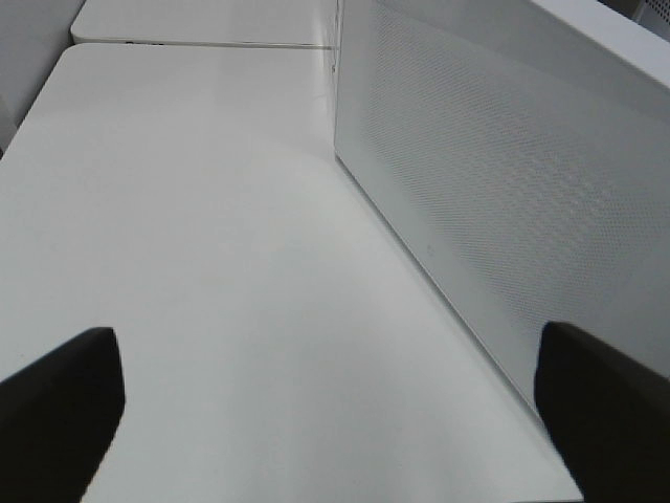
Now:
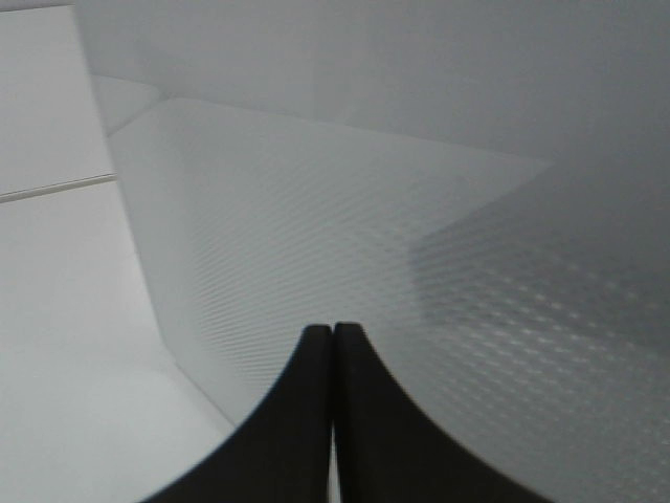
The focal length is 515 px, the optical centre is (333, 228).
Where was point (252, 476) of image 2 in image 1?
on the gripper
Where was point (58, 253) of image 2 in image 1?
[269, 67]
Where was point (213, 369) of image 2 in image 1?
[358, 139]
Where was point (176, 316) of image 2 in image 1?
[346, 106]
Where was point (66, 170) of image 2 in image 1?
[275, 15]
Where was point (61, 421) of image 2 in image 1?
[269, 152]
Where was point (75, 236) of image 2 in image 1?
[280, 60]
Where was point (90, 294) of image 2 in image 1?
[287, 96]
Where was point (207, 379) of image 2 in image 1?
[352, 147]
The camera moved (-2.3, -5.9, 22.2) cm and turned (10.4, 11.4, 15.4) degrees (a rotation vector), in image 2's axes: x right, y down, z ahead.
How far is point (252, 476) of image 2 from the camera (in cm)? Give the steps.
Match in image 1: it moves with the camera, so can't triangulate
Depth: about 6.4 cm
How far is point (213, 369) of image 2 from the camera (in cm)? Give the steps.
Match in image 1: (358, 139)
Lens distortion: small
Without the rotation = (358, 139) rotated by (-10.4, -11.4, -15.4) degrees = (244, 242)
Shift in y = 242 - 369 = -127 px
Pixels from centre = 242 - 228 = 14 px
Depth = (focal length * move down - pixels from centre * move ahead) / shift = (515 * (-5.9) - 14 * 22.2) / (-127) = (-3038.5 - 310.8) / (-127) = -3349.3 / (-127) = 26.4 cm
